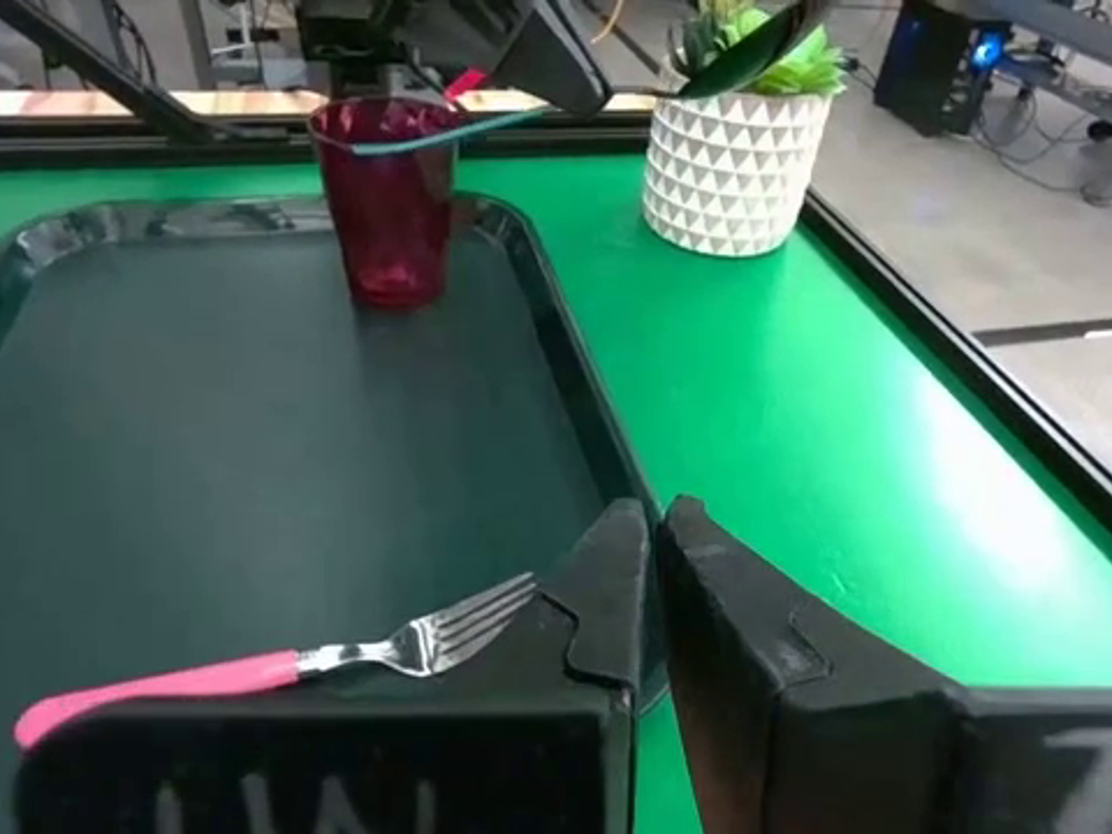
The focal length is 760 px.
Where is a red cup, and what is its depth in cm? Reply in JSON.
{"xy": [390, 193], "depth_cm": 47.4}
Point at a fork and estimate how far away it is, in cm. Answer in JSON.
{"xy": [450, 633], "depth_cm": 33.2}
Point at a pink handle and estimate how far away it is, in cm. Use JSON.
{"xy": [260, 672], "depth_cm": 30.7}
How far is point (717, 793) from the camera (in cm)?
7.5
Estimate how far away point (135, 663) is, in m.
0.314
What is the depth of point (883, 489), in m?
0.439
